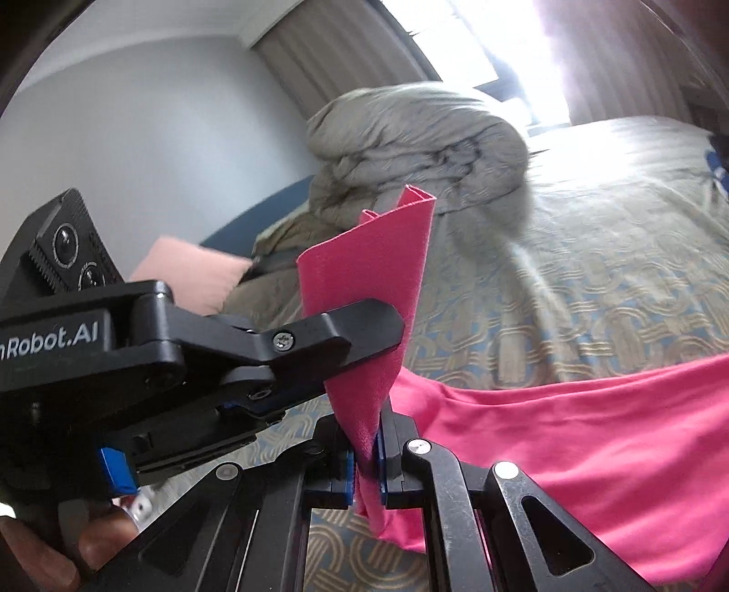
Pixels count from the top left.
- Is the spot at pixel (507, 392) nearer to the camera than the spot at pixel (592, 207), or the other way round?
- The spot at pixel (507, 392) is closer to the camera.
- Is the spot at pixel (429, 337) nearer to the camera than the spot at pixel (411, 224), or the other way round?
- The spot at pixel (411, 224) is closer to the camera.
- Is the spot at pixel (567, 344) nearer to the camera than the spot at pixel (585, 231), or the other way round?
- The spot at pixel (567, 344) is closer to the camera.
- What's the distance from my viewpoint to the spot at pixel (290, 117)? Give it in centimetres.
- I'd say 164.6 cm.
